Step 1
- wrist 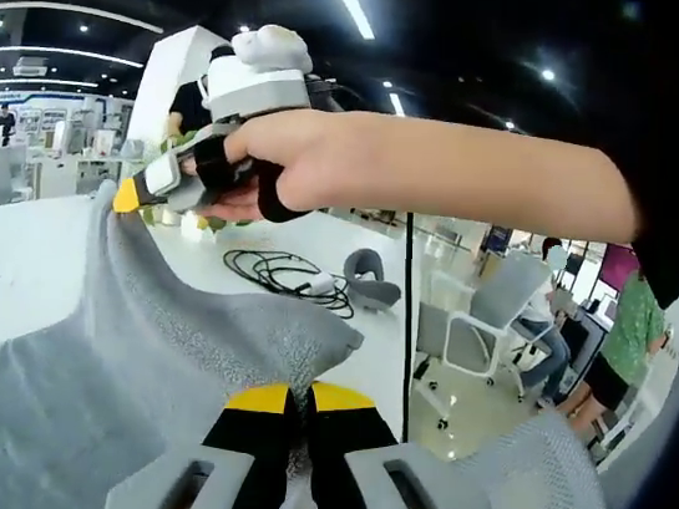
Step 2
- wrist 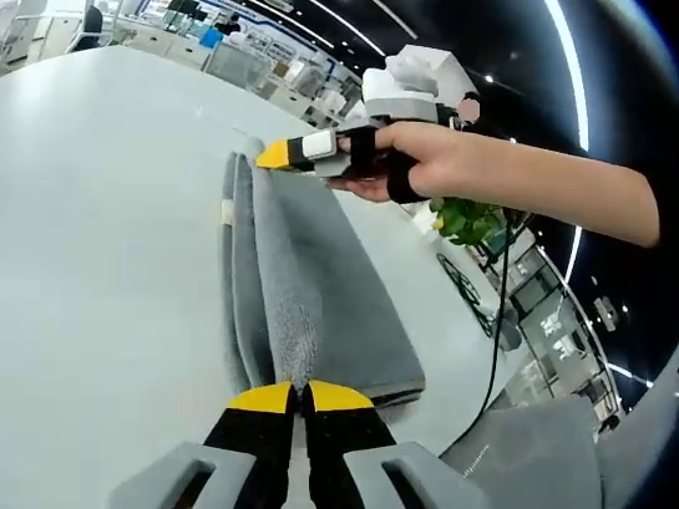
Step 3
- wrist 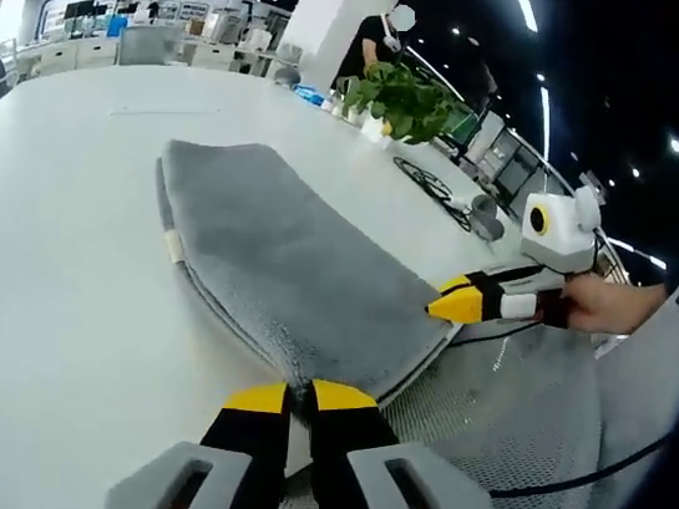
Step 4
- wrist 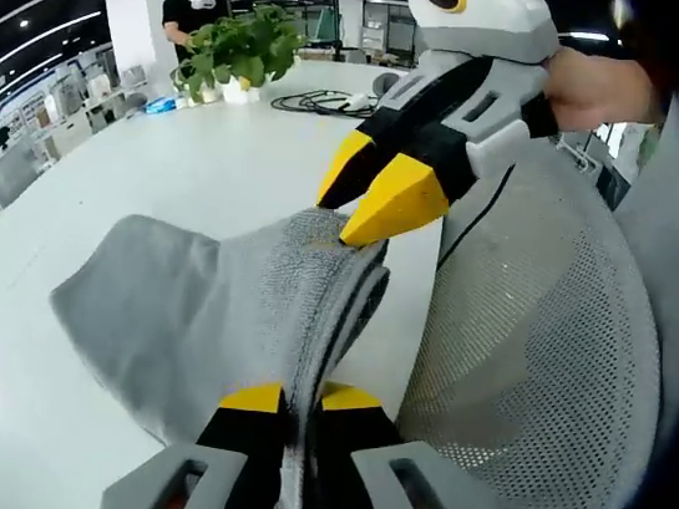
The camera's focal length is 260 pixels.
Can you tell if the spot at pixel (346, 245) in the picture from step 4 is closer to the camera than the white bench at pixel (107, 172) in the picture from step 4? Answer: yep
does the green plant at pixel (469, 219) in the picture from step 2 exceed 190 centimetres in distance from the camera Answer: nope
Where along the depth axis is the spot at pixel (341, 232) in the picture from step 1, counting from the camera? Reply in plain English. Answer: Looks like 131.6 centimetres.
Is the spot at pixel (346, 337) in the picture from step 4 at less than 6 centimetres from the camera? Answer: nope
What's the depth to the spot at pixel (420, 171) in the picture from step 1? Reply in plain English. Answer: Roughly 12.0 centimetres from the viewpoint.
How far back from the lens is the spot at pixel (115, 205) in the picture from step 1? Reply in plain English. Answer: The spot at pixel (115, 205) in the picture from step 1 sits about 16.1 centimetres away.
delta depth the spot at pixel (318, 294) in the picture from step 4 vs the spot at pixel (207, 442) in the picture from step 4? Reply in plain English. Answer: 5.0 centimetres, approximately.
